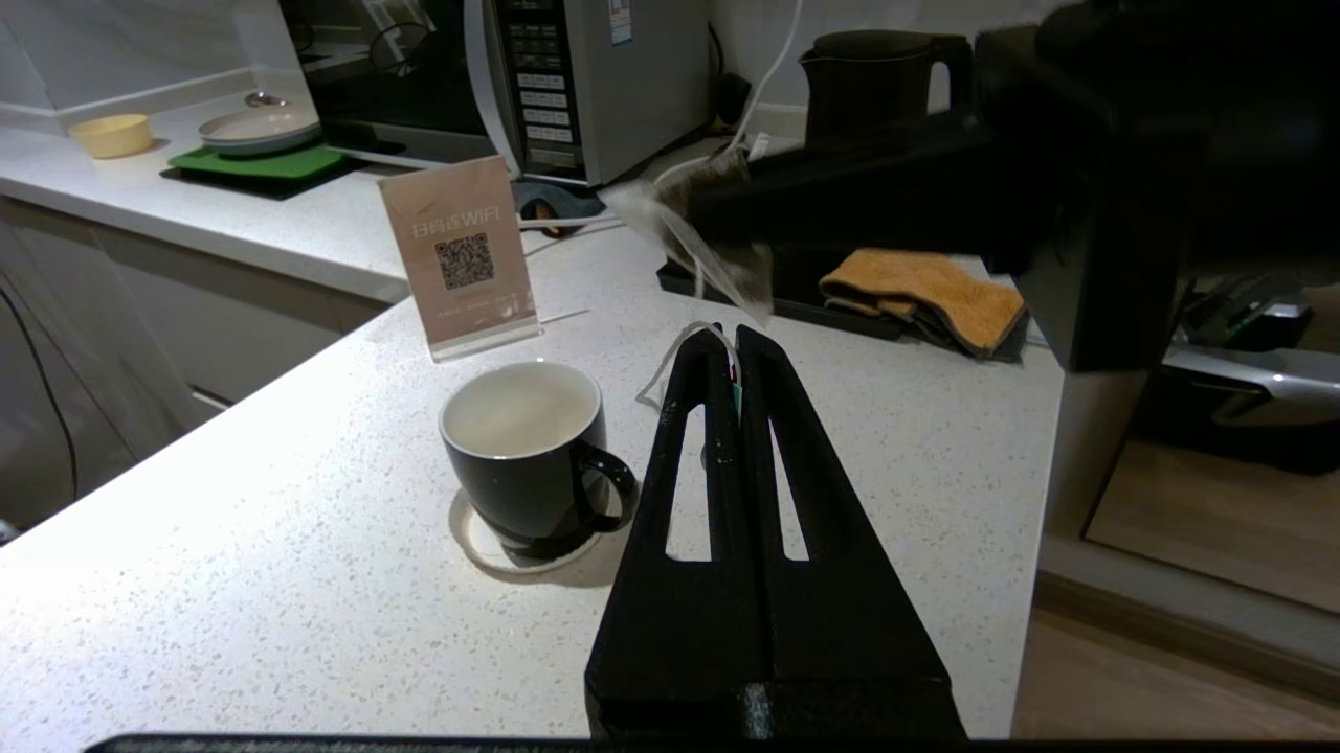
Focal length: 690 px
Output the position of the black cup relative to the camera: x, y, z in inches, axes x right, y down, z forward. (-3.5, 1.0, 16.2)
What is the position of the QR-code sign expressed in the camera frame? Axes: x right, y down, z forward. Answer in inches. (-6.9, -4.0, 22.5)
